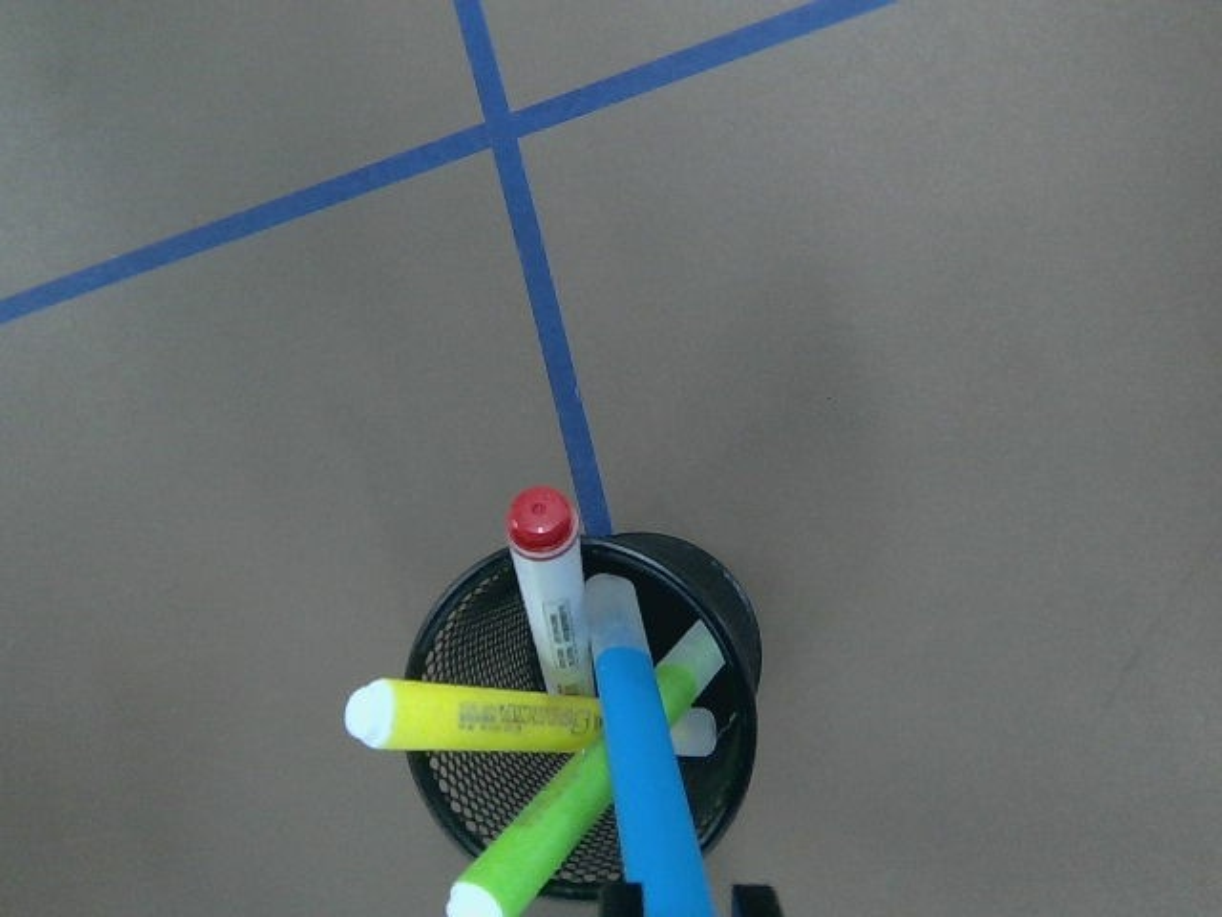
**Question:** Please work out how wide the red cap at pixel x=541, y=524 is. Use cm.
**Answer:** 1.5

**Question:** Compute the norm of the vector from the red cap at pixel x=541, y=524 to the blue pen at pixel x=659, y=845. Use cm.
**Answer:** 7.0

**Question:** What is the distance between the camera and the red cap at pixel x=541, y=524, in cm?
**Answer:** 19.6

